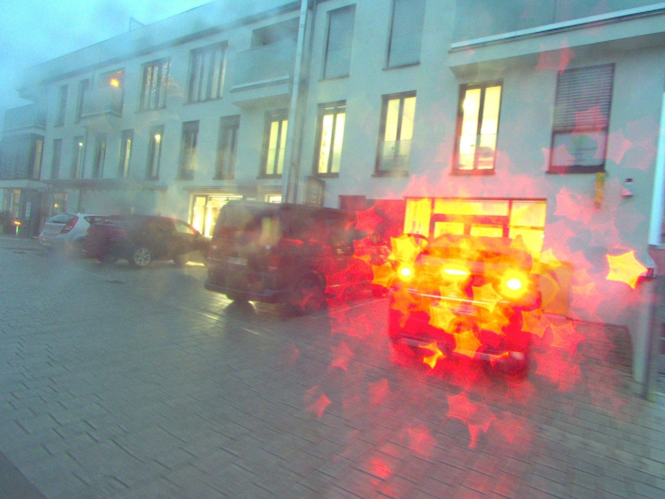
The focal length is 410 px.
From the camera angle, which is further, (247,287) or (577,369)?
(247,287)

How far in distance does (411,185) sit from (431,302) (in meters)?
7.57

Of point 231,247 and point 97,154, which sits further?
point 97,154

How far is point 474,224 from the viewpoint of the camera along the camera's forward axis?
1094 cm

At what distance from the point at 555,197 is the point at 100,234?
12.1 metres

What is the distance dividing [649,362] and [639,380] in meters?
0.27

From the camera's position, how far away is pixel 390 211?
12.3 m

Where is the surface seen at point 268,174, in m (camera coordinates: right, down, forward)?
(-2.33, -2.67, 15.36)

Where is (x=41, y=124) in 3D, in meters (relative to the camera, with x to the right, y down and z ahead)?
(-17.59, -7.26, 26.27)

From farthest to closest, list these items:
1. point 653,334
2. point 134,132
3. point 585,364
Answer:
point 134,132, point 585,364, point 653,334

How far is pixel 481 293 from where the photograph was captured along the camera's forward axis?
465 cm

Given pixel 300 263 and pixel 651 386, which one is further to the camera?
pixel 300 263

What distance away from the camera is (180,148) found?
18.6m

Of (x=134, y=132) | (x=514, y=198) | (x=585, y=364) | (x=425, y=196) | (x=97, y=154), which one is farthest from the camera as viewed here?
(x=97, y=154)

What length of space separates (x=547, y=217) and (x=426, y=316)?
6.61 meters

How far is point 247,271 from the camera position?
23.5ft

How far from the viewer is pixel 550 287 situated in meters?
9.23

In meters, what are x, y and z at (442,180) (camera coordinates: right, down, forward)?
(3.10, -1.85, 11.36)

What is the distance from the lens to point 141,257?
12.2 metres

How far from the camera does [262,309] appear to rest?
7.72 meters

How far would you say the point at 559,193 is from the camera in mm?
9618

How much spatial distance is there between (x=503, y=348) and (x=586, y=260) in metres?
6.16

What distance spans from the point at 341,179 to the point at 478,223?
15.3 ft
